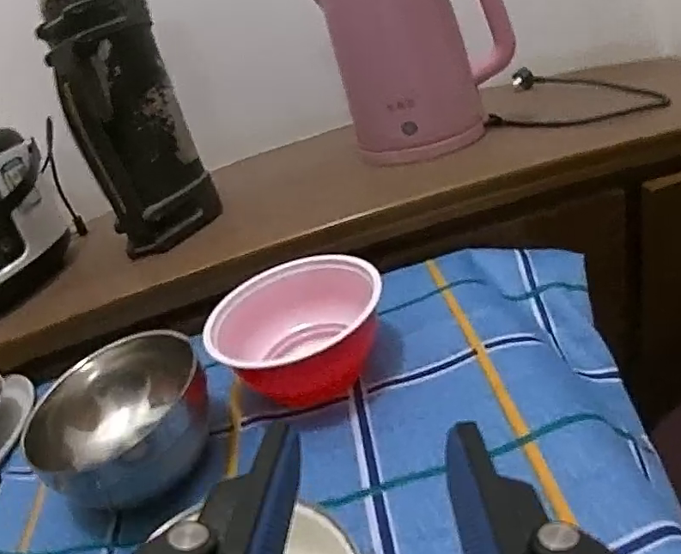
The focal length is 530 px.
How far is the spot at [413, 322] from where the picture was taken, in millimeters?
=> 358
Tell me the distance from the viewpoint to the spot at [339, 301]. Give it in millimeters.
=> 364
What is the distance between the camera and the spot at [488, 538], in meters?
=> 0.079
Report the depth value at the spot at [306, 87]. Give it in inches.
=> 30.3
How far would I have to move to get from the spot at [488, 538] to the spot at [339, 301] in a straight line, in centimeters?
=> 28.8
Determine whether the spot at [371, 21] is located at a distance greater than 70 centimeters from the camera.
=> no
